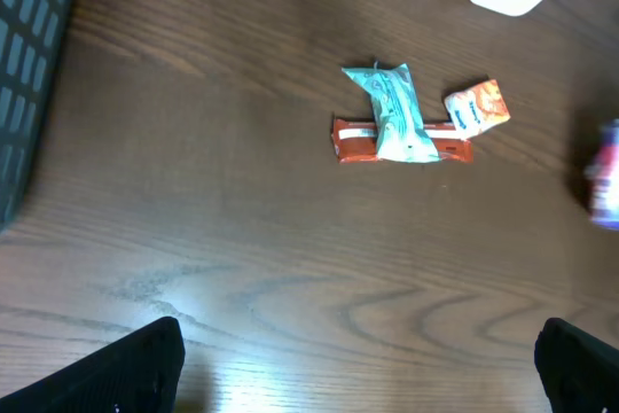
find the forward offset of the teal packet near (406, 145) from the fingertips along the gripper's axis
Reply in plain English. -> About 12 inches.
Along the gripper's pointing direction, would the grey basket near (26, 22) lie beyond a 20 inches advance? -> nope
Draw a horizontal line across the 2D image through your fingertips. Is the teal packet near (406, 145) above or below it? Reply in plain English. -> In the 2D image, the teal packet near (406, 145) is above the fingertips.
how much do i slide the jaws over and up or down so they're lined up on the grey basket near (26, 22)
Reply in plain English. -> I'd say 9 inches left and 3 inches up.
